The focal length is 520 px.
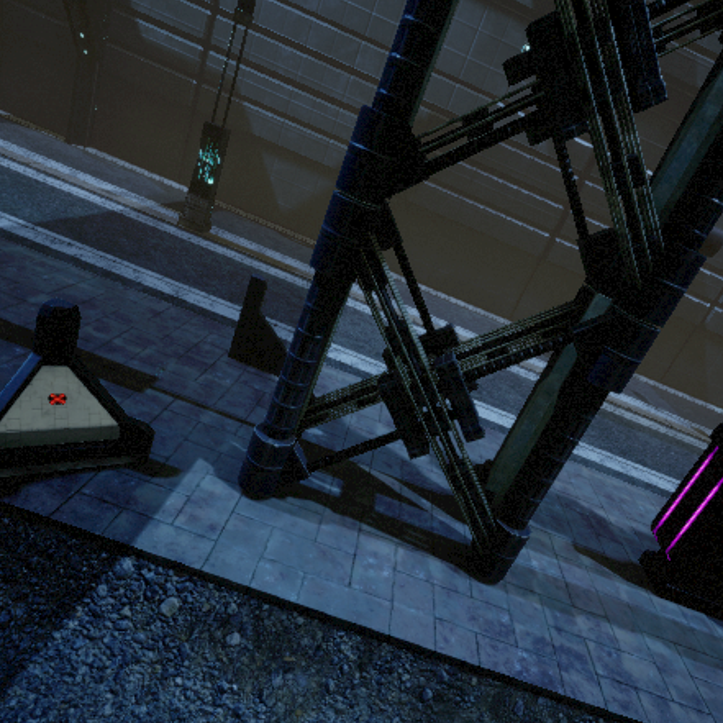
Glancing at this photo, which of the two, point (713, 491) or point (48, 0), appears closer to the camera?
point (713, 491)

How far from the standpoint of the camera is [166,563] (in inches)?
170

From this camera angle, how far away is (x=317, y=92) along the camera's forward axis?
1640 cm

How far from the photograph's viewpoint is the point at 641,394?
1566 centimetres

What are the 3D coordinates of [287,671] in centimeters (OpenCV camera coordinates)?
(-60, 256, 424)

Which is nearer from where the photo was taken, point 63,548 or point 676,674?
point 63,548

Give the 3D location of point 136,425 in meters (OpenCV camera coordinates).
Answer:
(-2.11, 0.62, 5.07)

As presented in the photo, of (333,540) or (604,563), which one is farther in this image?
(604,563)

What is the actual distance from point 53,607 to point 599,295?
5489mm

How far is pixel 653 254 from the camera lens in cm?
413

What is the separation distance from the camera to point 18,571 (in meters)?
4.22

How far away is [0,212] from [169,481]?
7538 mm

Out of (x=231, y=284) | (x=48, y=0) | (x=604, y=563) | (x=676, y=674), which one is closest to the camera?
(x=676, y=674)

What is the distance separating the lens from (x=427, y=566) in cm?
526

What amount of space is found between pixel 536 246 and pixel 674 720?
48.2ft

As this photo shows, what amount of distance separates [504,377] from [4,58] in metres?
18.0

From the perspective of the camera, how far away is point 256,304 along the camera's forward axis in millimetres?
7581

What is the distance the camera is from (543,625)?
5061 millimetres

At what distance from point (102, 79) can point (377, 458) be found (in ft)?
54.2

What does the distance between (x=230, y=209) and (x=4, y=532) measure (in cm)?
1455

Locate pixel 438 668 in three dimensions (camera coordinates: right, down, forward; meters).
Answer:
(0.67, 2.64, 4.36)

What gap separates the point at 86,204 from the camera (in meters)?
12.1

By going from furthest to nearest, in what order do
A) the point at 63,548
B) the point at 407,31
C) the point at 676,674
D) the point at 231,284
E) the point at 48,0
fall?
1. the point at 48,0
2. the point at 231,284
3. the point at 676,674
4. the point at 63,548
5. the point at 407,31
